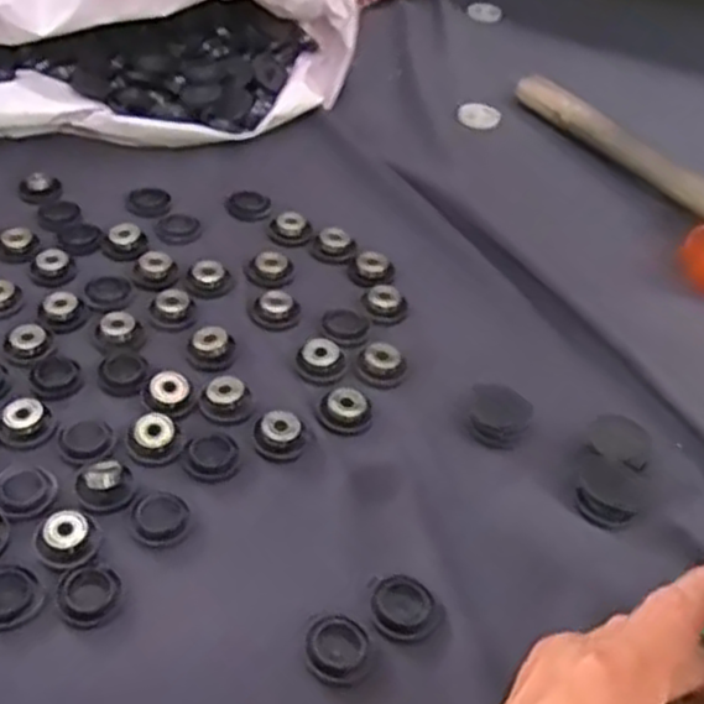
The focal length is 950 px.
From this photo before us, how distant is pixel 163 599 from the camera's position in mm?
474

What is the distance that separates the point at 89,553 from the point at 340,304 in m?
0.243

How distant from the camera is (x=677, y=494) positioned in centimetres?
56.5

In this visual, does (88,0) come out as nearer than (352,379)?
No

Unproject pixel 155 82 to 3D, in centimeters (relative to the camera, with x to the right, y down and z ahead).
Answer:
(-16.7, -23.0, 77.8)

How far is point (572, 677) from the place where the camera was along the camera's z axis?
0.364 metres

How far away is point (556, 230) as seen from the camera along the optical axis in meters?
0.738

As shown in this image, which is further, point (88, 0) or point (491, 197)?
point (491, 197)

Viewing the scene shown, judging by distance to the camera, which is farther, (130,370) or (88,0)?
(88,0)

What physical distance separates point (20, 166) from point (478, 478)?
0.427 metres

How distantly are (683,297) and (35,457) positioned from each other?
445 millimetres

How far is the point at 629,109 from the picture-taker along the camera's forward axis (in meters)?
1.030

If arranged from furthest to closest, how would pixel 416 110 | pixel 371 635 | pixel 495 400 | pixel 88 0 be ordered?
pixel 416 110 > pixel 88 0 > pixel 495 400 > pixel 371 635

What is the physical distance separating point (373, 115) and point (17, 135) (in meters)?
0.307

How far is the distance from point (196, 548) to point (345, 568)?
0.252 ft

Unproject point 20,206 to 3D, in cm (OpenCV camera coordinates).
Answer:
(-25.2, -11.0, 68.9)

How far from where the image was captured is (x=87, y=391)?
561 millimetres

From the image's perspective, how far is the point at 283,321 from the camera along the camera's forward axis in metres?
0.624

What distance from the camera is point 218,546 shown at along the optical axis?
49.8 centimetres

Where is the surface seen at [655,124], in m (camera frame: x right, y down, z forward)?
(0.317, -0.243, 1.038)

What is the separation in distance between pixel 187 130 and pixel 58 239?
0.154m

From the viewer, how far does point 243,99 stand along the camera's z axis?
2.537 ft

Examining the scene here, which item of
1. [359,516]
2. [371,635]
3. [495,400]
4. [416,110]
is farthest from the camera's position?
[416,110]
